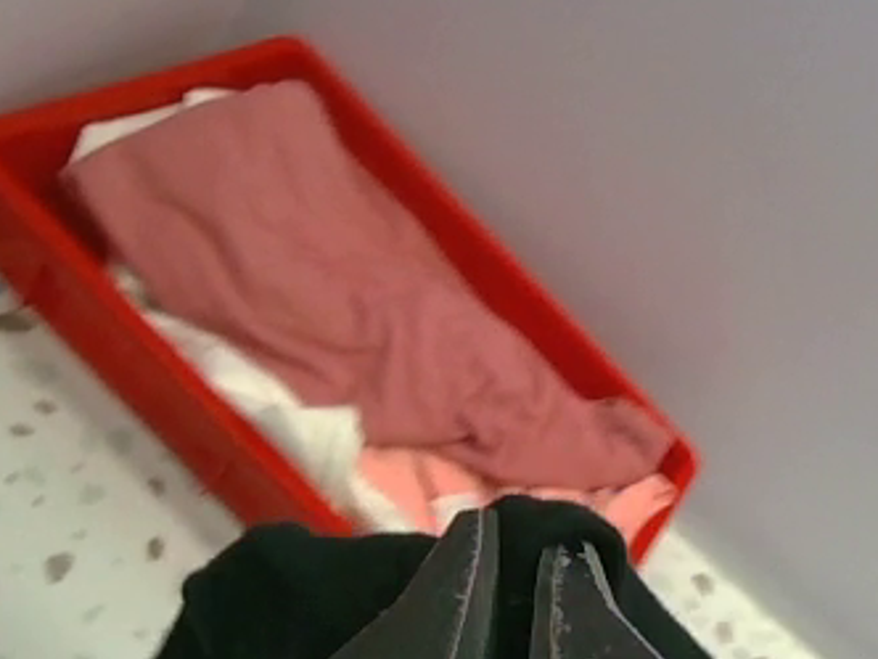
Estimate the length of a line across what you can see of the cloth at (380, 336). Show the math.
Actual span ~ 32.3 cm
Opposite edges: (156, 123), (537, 486)
Span in pixels = sqrt((537 - 156)**2 + (486 - 123)**2) = 526 px
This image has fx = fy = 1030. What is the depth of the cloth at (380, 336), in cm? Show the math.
Depth = focal length * actual span / span in pixels = 1030 * 32.3 / 526 = 63.2 cm
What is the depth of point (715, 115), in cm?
67.4
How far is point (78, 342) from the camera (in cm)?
57.1
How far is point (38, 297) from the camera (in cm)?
56.4
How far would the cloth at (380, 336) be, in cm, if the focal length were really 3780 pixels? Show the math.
Depth = focal length * actual span / span in pixels = 3780 * 32.3 / 526 = 232.1 cm
